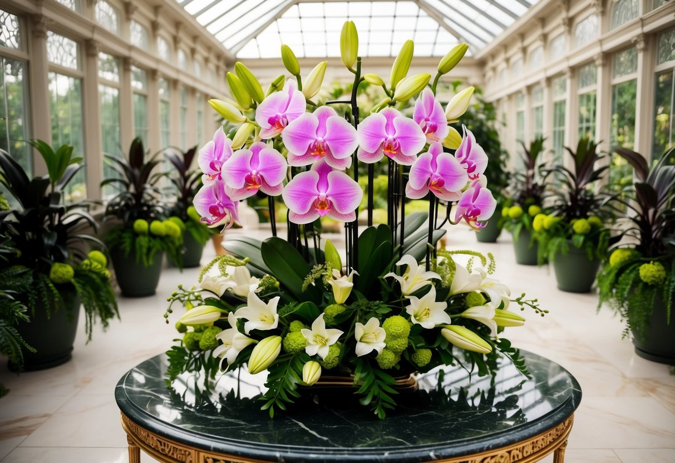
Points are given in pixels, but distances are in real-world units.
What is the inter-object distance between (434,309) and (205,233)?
5.21 m

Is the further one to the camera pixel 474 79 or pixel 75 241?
pixel 474 79

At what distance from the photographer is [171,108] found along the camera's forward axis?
9.84 meters

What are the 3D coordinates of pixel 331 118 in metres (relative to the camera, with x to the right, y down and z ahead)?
(-0.01, -0.21, 1.12)

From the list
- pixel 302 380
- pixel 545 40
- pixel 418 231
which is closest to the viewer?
pixel 302 380

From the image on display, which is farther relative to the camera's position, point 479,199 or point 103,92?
point 103,92

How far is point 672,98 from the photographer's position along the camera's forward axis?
5.59m

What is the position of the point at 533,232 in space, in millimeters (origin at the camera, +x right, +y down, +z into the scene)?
(1926, 14, 5957)

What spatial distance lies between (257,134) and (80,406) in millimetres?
2209

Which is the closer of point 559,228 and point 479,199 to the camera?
point 479,199

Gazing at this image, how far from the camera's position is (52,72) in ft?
17.9

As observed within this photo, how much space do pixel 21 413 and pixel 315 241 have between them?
2.17 m

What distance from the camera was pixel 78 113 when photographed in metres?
6.12

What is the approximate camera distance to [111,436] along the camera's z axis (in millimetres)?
2555

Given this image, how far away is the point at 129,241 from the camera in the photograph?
5.01 m

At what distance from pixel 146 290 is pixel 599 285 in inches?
144

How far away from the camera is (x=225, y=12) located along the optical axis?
10773 mm

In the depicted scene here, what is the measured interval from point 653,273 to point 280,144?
111 inches

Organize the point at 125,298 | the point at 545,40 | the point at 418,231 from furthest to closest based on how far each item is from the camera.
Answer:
the point at 545,40, the point at 125,298, the point at 418,231

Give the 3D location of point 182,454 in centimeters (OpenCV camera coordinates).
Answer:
(-30, 43, 116)

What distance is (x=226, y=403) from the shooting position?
1.34m

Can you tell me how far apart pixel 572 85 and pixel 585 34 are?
0.76 metres

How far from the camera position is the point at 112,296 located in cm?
345
